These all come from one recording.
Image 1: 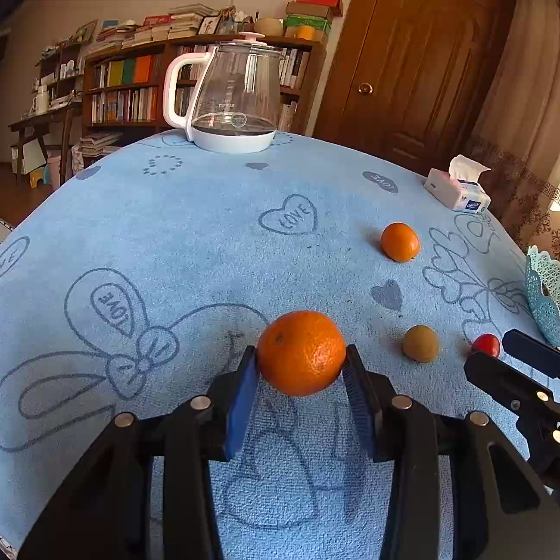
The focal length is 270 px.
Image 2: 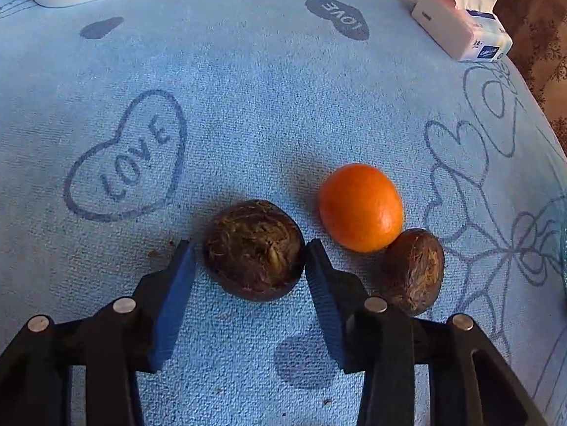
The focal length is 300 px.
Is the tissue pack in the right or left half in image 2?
right
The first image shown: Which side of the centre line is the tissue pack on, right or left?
right
